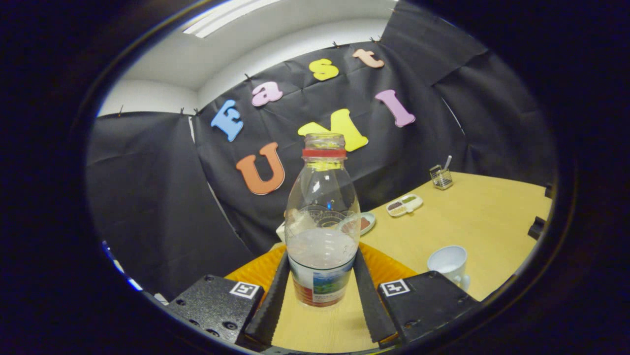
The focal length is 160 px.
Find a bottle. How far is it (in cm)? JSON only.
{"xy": [322, 222], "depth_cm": 10.0}
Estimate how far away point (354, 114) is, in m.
0.876
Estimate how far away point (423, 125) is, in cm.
81.8
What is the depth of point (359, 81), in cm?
86.3
